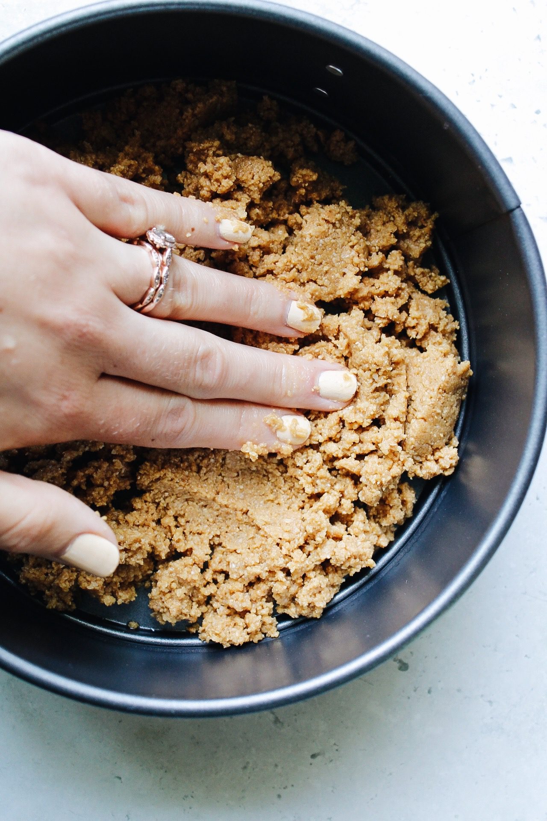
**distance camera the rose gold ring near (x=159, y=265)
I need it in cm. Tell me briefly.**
25.6 centimetres from the camera.

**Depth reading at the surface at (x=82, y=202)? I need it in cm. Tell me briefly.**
I'd say 24.8 centimetres.

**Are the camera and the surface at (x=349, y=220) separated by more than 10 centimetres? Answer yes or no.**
Yes

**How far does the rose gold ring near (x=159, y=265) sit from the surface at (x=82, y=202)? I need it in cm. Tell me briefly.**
2.6 centimetres

